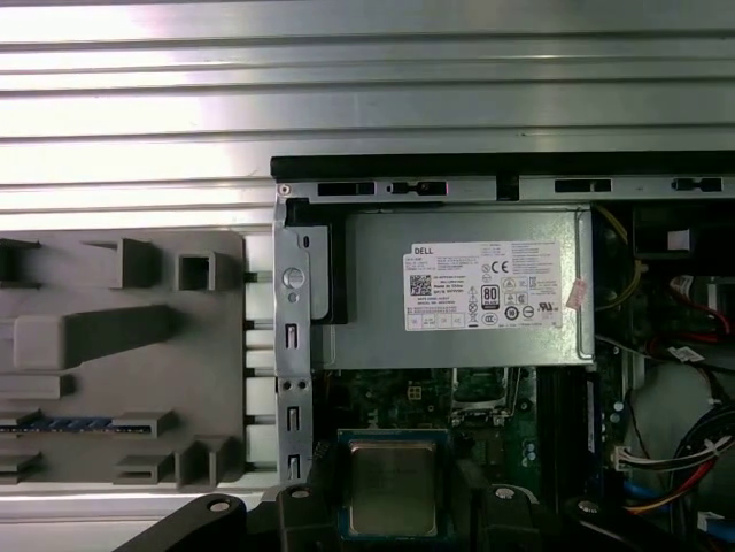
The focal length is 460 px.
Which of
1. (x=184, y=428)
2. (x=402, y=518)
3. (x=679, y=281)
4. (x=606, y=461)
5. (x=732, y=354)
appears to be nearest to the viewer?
(x=402, y=518)

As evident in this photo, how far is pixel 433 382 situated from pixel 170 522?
28.6 cm

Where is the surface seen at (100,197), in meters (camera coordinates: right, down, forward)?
(-0.227, -0.073, 0.386)

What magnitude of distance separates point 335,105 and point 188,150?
5.13 inches

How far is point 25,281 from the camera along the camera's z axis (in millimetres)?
378

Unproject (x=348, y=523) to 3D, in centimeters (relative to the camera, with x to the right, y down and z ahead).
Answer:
(-0.6, 8.2, 15.3)

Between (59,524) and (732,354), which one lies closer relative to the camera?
(732,354)

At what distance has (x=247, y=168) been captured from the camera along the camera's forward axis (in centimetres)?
38.4

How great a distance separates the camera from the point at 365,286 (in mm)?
223

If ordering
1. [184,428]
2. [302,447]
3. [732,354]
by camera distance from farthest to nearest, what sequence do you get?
[184,428], [732,354], [302,447]

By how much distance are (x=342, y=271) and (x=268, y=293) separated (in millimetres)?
186

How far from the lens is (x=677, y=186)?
213 millimetres

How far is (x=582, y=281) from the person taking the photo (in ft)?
0.733

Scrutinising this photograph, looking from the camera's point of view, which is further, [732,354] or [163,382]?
[163,382]

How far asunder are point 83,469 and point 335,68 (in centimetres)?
39.8

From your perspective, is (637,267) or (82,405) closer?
(637,267)

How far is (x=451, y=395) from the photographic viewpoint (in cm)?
36.2

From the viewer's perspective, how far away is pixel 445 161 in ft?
0.693

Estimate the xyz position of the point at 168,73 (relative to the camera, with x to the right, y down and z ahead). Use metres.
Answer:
(-0.169, -0.179, 0.385)

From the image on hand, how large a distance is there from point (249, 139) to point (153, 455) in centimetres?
27.4

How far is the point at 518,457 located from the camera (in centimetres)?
36.3

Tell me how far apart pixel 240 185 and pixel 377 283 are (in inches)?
8.35

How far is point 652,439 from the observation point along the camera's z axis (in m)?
0.376
